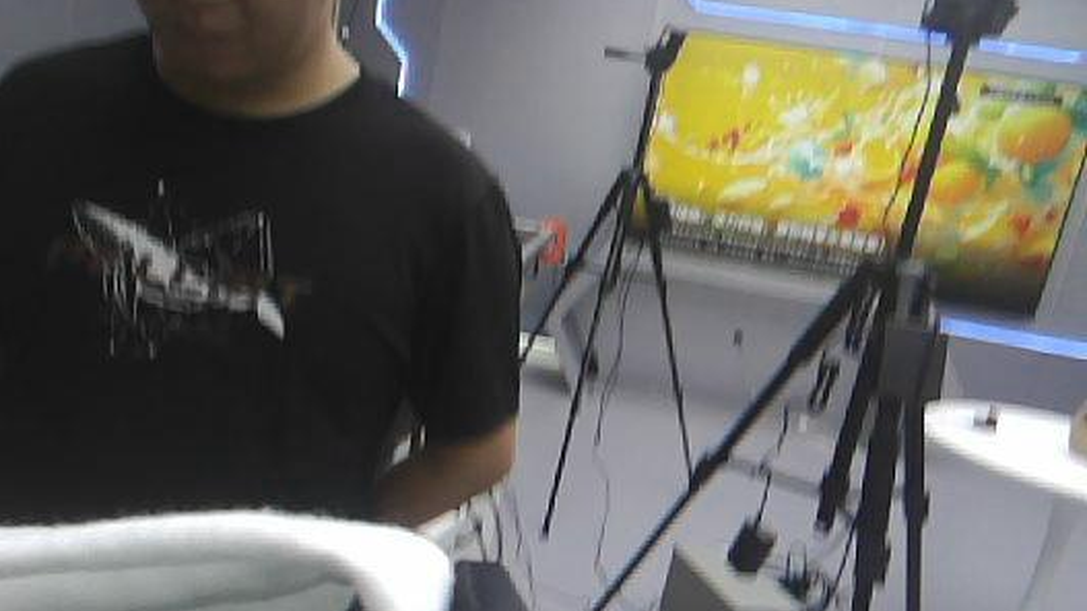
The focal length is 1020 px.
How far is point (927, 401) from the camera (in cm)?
145.0
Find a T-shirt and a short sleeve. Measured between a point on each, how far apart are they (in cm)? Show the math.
T-shirt: pixel (217, 298), depth ≈ 69.3 cm
Short sleeve: pixel (465, 339), depth ≈ 75.1 cm
Gap in the image plane ≈ 17.3 cm
Depth gap = 75.1 - 69.3 = 5.8 cm
Total distance = √(gap in the image plane² + depth gap²) = √(17.3² + 5.8²) = 18.2 cm
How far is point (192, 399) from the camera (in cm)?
71.1
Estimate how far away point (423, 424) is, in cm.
79.1
